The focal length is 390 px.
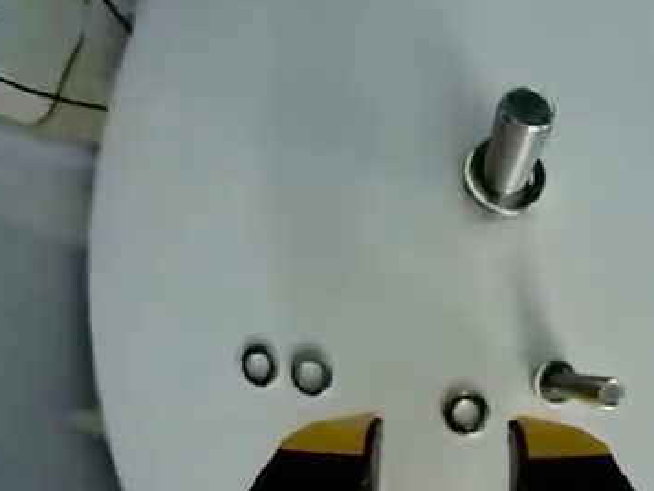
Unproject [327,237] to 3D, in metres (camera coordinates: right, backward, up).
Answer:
(0.000, -0.181, 0.004)

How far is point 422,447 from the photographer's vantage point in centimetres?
14.3

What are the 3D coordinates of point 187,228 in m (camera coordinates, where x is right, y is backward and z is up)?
(-0.077, -0.205, 0.009)

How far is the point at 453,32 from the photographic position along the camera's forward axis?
199mm

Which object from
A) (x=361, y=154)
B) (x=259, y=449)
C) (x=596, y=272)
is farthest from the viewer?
(x=361, y=154)

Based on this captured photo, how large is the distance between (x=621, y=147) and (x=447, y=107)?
95mm

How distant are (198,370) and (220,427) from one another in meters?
0.029

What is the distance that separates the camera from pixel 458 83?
187mm

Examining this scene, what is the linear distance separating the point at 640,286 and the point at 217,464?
0.718ft

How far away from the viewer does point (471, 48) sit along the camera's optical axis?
0.192 meters

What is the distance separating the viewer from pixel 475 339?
0.491ft

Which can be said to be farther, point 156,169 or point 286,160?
point 156,169

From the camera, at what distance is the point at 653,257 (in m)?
0.134

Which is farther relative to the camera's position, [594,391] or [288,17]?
[288,17]

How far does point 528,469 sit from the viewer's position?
0.066 metres

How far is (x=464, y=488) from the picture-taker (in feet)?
0.437

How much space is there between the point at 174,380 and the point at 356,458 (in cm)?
13.6

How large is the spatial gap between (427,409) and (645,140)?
179mm

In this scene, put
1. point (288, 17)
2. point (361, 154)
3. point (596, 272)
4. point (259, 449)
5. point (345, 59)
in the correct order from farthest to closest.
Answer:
1. point (288, 17)
2. point (345, 59)
3. point (361, 154)
4. point (259, 449)
5. point (596, 272)

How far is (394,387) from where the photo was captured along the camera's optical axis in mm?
153

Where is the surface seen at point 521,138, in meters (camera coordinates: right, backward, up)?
(0.060, -0.109, 0.035)

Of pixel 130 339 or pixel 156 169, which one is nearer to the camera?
pixel 130 339

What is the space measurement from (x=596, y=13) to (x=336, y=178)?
20.9cm
